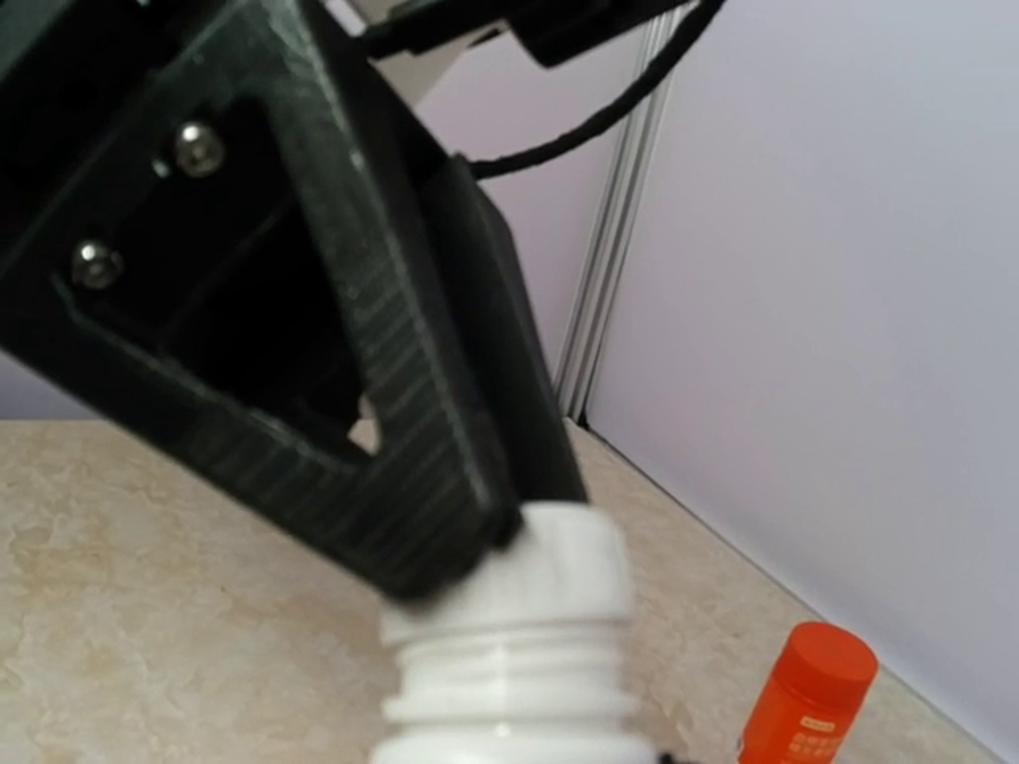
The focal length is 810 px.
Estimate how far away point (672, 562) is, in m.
0.680
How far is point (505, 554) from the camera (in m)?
0.082
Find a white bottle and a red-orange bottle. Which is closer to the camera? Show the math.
White bottle: pixel (511, 664), depth ≈ 7.7 cm
Red-orange bottle: pixel (825, 669), depth ≈ 38.8 cm
Depths: 7.7 < 38.8
Closer: white bottle
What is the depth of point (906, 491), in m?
0.617
